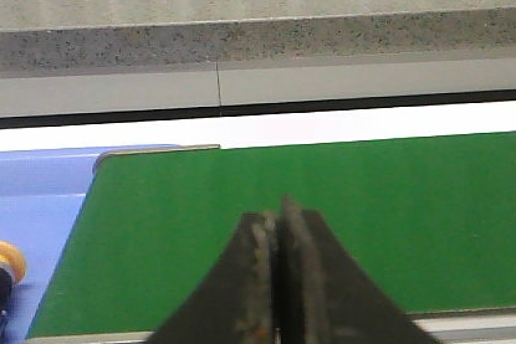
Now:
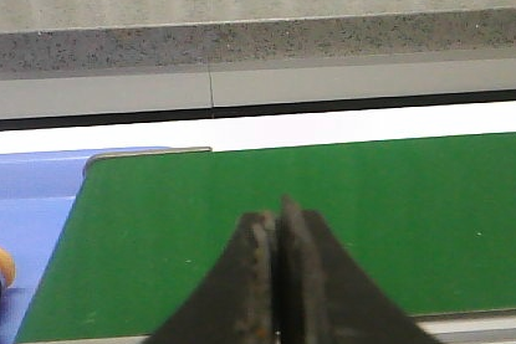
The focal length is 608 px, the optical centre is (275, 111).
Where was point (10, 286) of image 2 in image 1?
[21, 281]
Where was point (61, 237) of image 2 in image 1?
[72, 234]
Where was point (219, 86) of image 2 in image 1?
[227, 84]
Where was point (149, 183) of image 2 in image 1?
[159, 180]
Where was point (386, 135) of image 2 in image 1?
[393, 134]
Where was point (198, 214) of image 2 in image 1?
[207, 211]
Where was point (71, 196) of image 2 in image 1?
[81, 194]
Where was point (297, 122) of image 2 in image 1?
[305, 120]
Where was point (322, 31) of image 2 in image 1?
[330, 30]
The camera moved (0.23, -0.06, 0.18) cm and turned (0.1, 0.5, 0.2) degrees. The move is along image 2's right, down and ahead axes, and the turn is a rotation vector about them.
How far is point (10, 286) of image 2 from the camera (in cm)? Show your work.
Same point in image 1: (21, 281)
Lens distortion: small
With the camera's turn undone = (21, 281) rotated by (-0.1, -0.5, -0.2) degrees = (15, 284)
Parallax in x = 15 - 10 = 5 px, too small to triangulate
Depth by eye ≈ 37.7 cm
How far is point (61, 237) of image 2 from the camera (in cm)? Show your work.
Same point in image 1: (72, 234)
Lens distortion: small
With the camera's turn undone = (72, 234) rotated by (-0.1, -0.5, -0.2) degrees = (66, 236)
Parallax in x = 66 - 61 = 5 px, too small to triangulate
Depth by eye ≈ 31.5 cm
